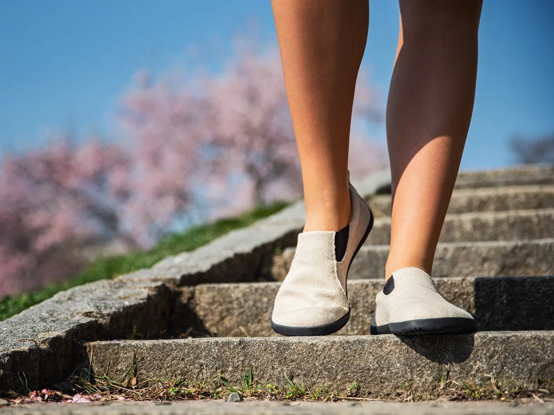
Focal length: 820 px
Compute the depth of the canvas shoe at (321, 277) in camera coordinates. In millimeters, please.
919 mm
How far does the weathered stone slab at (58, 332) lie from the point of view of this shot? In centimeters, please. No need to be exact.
93 cm
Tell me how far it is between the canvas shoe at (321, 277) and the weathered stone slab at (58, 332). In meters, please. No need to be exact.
0.30 m
